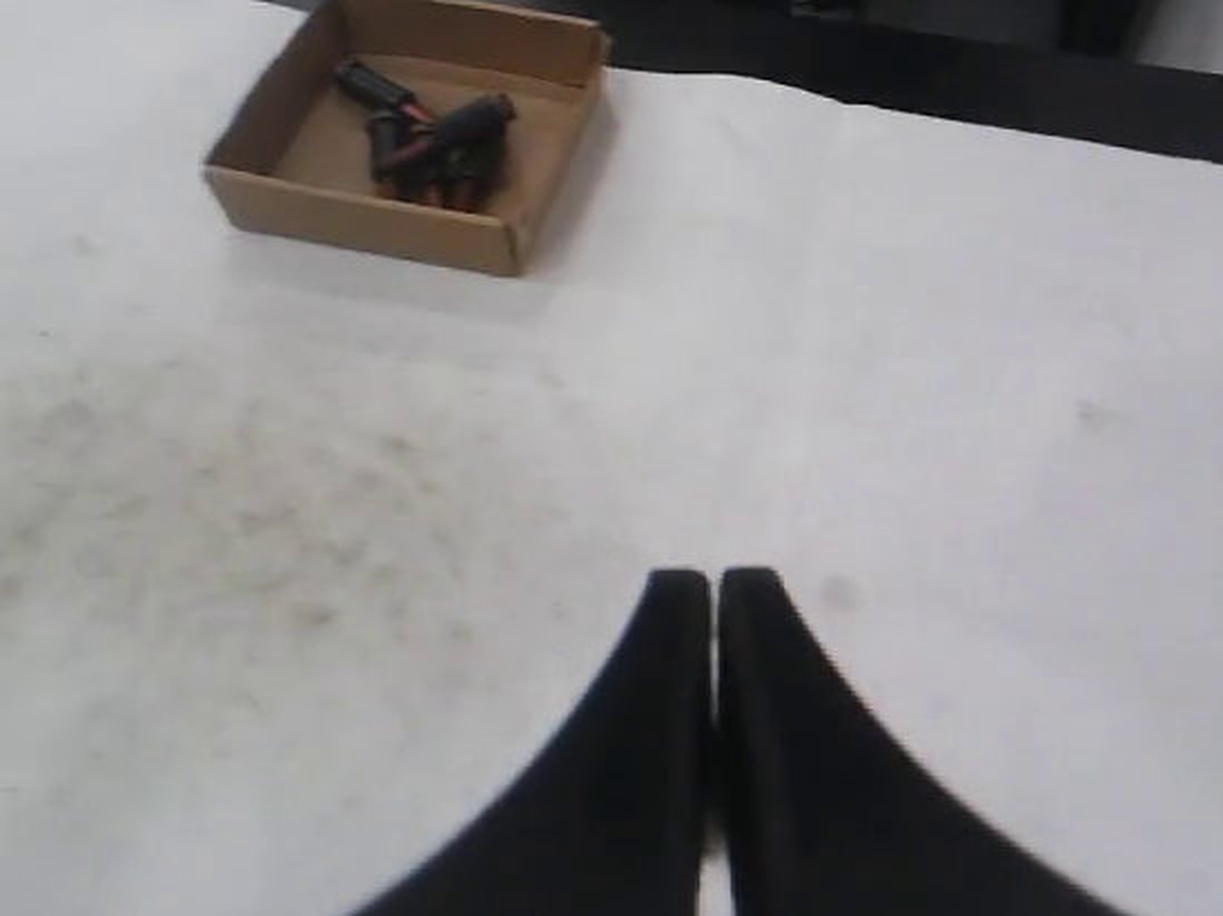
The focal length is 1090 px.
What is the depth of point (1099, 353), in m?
0.525
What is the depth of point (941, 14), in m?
1.871
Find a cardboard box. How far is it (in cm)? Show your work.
Location: (517, 59)
Endpoints: (250, 95), (570, 153)
Size in pixels = sqrt((570 - 250)**2 + (153 - 95)**2) = 325 px
Physical size ~ 17.0 cm
Depth = focal length * physical size / size in pixels = 1090 * 17.0 / 325 = 57.0 cm
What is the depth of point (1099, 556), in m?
0.461
